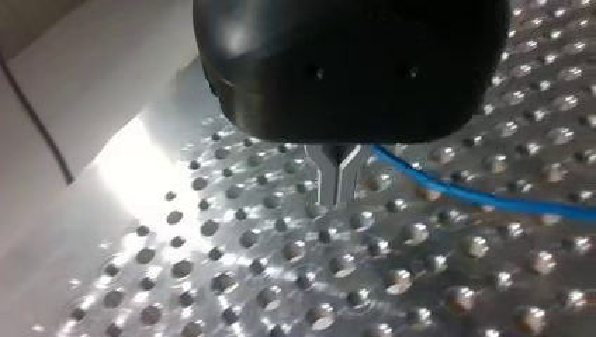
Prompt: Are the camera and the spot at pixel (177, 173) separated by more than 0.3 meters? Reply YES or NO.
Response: NO

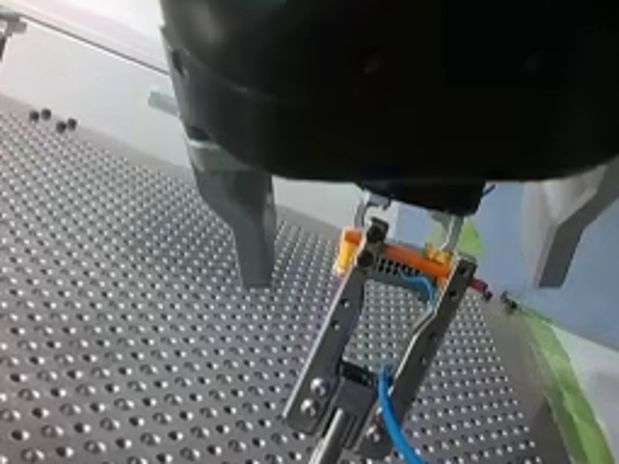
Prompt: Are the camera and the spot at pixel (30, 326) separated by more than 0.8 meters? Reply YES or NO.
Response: NO

